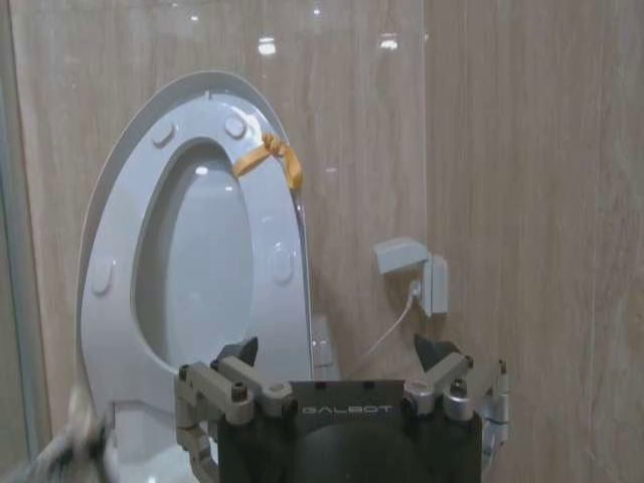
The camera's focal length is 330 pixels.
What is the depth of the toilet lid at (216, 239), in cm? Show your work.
True size ~ 35.6 cm
Endpoints: (81, 246), (304, 236)
Apparent size = sqrt((304 - 81)**2 + (246 - 236)**2) = 223 px
Depth = focal length * true size / apparent size = 330 * 35.6 / 223 = 52.7 cm
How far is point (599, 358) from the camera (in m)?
0.293
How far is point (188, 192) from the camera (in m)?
0.564
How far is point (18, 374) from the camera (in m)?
0.807
